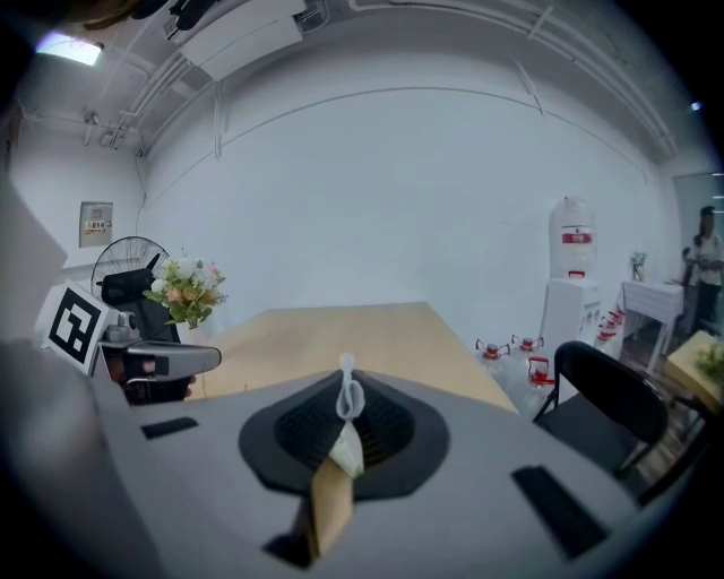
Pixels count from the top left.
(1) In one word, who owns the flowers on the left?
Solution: Unknown
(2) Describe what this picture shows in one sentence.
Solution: A fisheye view from a gripper shows a white-walled room with a light wooden table, a vase of flowers, a water dispenser with large bottles nearby, and a black chair.
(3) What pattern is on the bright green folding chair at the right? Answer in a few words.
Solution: The chair is black, not green.
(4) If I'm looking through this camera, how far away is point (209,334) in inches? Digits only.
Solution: 50
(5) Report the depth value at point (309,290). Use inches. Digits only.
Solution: 40
